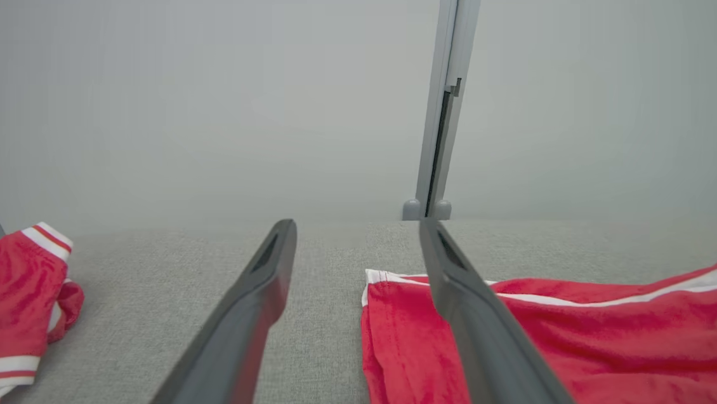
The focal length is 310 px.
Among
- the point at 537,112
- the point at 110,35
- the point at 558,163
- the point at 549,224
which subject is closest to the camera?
the point at 549,224

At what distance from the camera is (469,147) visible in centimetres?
67.2

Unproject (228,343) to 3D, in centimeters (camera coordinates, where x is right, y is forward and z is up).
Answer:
(-2.7, 6.4, -2.9)

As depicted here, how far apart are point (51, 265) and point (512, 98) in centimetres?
71.9

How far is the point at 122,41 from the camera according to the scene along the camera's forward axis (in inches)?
21.20

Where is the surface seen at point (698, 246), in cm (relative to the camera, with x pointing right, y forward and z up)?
(41.7, 35.2, -5.4)

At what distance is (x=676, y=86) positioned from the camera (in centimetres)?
62.2

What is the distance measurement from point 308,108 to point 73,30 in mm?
418

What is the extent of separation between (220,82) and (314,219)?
0.339m

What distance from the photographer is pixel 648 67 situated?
0.604m

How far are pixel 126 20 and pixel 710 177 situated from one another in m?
1.325

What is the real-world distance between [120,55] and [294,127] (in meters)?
0.324

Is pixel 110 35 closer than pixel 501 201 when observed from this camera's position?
Yes

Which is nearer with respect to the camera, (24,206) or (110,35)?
(110,35)

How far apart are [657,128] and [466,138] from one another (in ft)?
1.466

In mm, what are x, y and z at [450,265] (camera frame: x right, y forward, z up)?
(25, 83, -17)

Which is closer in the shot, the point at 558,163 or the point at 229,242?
the point at 229,242

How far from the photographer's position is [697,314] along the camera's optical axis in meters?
0.185

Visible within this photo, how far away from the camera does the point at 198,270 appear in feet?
0.962

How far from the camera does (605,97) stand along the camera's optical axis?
0.630 metres

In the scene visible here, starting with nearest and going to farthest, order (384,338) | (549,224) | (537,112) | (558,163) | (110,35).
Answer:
(384,338)
(549,224)
(110,35)
(537,112)
(558,163)

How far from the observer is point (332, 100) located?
2.008 ft

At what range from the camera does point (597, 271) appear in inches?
11.58
